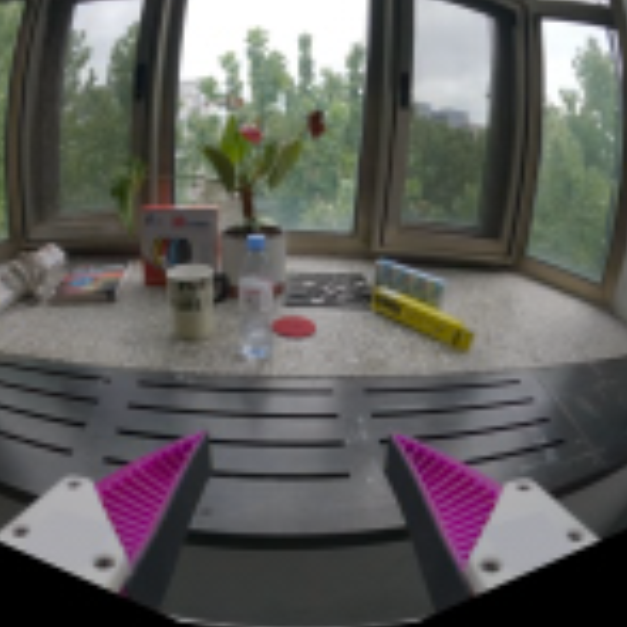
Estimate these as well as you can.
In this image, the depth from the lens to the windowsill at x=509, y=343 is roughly 787 mm.
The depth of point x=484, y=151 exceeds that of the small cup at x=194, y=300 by 527 mm.
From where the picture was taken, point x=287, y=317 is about 827 mm away.
